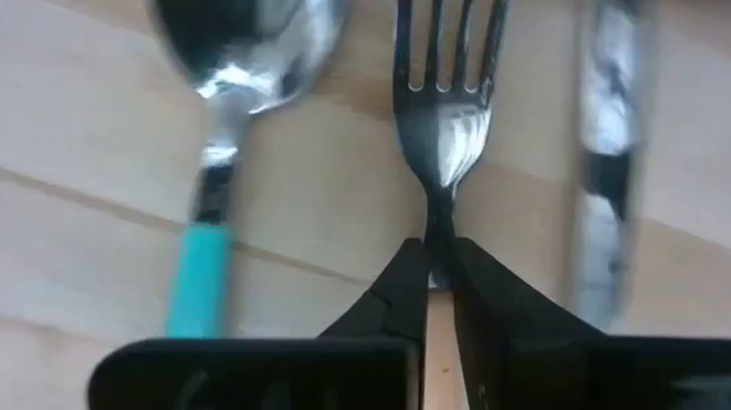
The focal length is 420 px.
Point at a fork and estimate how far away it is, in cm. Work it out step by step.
Position in the image: (441, 114)
Opposite edges: (394, 105), (489, 121)
Span in pixels = √((489 − 394)² + (121 − 105)²) = 96 px
True span ≈ 2.4 cm
Distance from the camera = focal length × true span ÷ span in pixels = 420 × 2.4 ÷ 96 = 10.5 cm
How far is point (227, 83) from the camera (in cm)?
9.8
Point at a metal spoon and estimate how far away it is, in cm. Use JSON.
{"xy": [248, 8], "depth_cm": 9.3}
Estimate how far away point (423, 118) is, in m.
0.102
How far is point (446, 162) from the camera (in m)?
0.104
